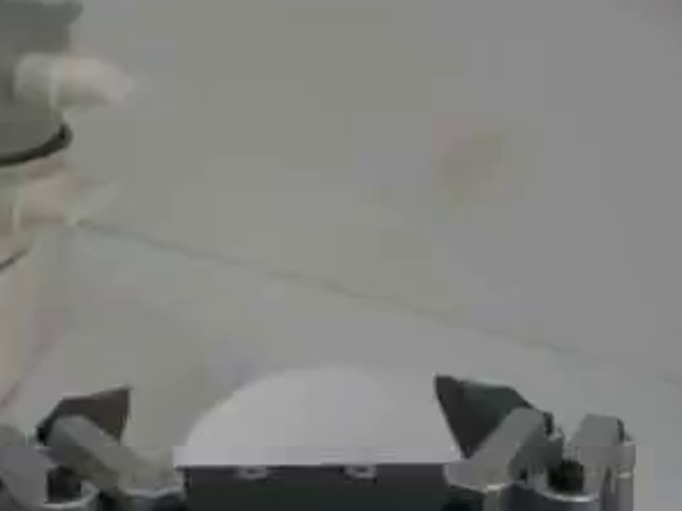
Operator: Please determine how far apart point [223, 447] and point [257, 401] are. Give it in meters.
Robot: 0.051 m.
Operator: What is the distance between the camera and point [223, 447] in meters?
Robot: 0.389 m.
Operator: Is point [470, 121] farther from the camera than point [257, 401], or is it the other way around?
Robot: Point [470, 121].
